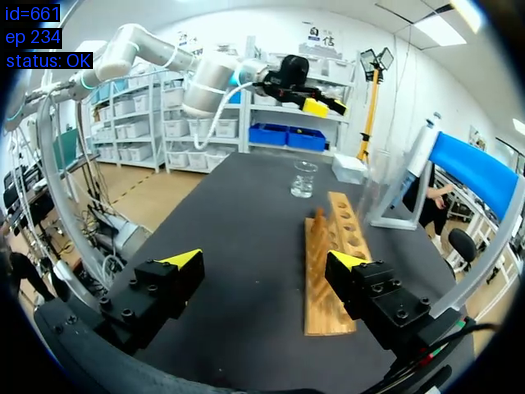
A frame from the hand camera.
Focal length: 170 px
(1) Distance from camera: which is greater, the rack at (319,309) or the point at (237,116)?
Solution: point at (237,116)
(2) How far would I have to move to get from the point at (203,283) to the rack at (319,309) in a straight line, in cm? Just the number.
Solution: 16.9
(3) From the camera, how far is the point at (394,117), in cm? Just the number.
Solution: 182.5
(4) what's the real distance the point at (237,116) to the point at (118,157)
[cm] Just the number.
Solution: 242.3
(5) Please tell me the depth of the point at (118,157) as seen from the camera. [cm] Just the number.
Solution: 233.3
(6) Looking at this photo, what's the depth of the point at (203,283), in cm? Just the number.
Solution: 22.0
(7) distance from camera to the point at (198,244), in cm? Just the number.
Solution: 28.8
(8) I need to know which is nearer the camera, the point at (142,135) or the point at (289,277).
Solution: point at (289,277)
